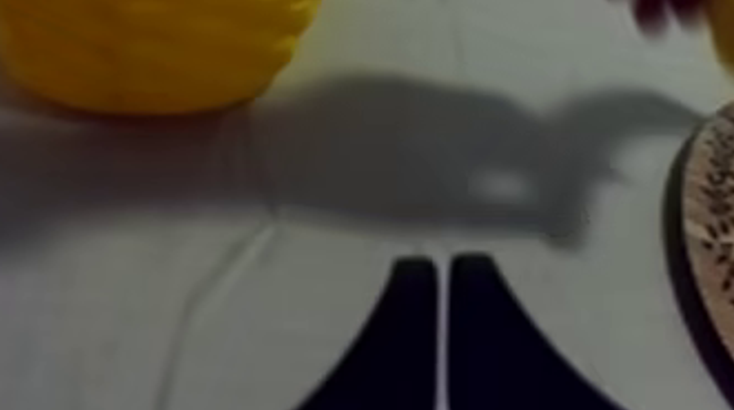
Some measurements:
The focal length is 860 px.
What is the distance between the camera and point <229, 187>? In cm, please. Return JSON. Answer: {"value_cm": 36.6}
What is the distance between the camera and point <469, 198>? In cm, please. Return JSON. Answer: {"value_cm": 39.2}
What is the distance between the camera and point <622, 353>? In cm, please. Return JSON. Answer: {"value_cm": 34.8}
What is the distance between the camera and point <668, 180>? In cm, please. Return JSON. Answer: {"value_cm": 42.9}
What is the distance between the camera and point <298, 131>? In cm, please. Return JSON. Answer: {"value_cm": 39.8}
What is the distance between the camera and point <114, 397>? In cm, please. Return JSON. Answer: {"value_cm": 28.7}
